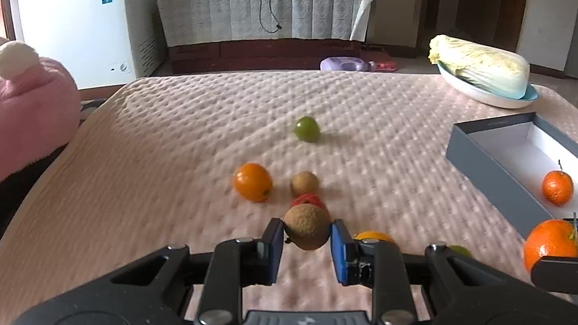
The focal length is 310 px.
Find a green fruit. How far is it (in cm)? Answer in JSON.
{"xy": [307, 129], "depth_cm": 33.3}
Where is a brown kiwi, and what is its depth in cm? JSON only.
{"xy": [307, 227], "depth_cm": 14.9}
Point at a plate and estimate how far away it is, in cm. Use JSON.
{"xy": [493, 98], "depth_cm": 41.8}
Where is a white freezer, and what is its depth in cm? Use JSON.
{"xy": [89, 11], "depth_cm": 120.9}
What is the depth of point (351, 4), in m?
1.548
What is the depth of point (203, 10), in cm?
152.9
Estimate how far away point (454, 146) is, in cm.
30.6
